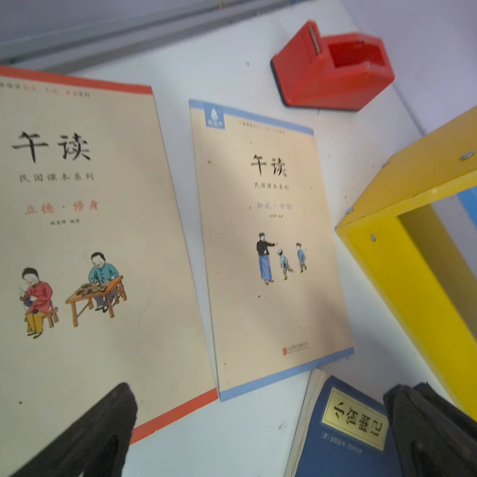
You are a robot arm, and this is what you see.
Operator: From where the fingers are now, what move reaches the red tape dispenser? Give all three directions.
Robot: 2.9 inches to the right; 4.5 inches up; 11.5 inches forward
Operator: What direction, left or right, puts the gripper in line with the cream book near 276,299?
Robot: right
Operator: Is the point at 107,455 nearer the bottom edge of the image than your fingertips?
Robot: yes
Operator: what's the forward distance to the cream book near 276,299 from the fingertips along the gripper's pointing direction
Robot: 6.1 inches
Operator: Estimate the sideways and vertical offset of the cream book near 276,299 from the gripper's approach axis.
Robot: 0.5 inches to the right; 3.1 inches down
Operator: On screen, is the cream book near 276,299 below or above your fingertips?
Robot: above
